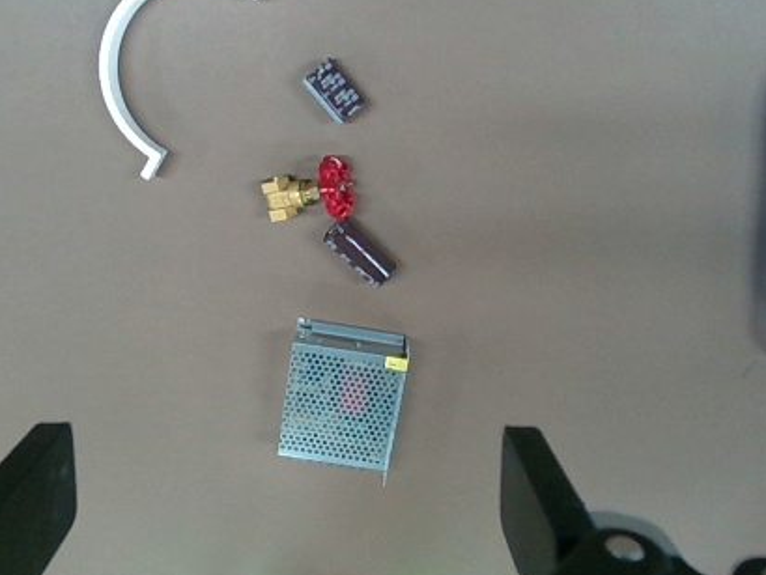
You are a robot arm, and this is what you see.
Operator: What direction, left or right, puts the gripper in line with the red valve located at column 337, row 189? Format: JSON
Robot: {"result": "right"}
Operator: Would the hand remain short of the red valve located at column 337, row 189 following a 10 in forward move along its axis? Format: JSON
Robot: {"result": true}
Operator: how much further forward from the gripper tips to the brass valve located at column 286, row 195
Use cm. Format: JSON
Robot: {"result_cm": 43.8}
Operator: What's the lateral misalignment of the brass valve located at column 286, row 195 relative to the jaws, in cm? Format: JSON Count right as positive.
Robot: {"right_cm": -2.9}
